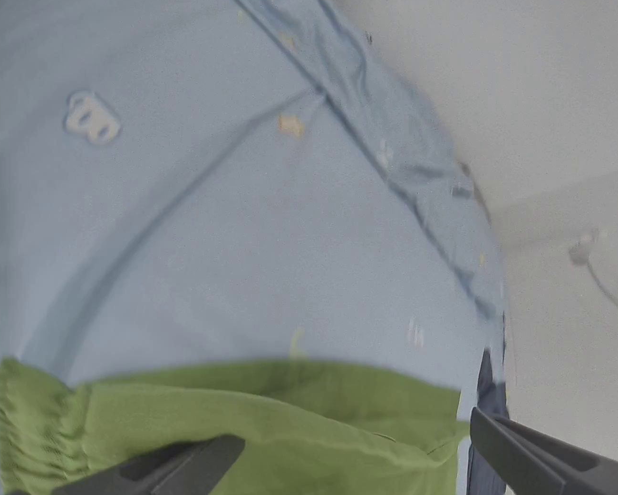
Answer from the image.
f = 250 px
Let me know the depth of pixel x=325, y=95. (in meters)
0.349
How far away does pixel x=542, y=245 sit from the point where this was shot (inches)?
35.1
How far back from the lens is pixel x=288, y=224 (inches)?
8.7
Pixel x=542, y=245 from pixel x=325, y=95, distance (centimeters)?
125.4
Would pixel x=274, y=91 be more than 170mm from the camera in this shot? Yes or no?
yes
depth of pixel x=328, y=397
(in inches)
6.7
